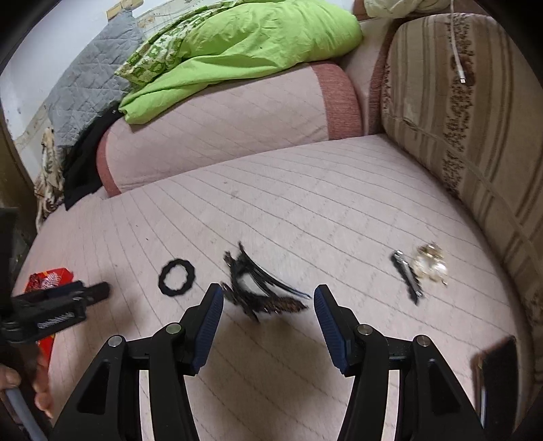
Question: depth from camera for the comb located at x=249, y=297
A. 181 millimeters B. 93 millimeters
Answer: A

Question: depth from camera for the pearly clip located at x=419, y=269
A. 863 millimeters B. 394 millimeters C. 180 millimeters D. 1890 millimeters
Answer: C

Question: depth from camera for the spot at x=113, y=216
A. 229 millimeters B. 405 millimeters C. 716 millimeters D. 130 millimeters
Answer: B

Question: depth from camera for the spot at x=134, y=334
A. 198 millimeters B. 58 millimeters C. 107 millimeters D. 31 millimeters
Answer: A

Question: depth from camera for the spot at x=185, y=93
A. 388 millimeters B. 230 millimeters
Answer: A

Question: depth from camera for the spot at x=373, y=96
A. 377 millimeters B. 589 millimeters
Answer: A

